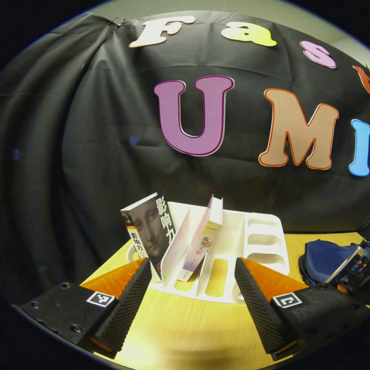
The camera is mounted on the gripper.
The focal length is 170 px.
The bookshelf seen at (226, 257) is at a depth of 19.2 inches.
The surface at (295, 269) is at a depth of 15.1 inches.
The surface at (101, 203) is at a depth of 23.9 inches.
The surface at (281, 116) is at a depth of 16.7 inches.
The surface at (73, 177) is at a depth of 20.7 inches.
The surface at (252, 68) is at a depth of 15.2 inches.
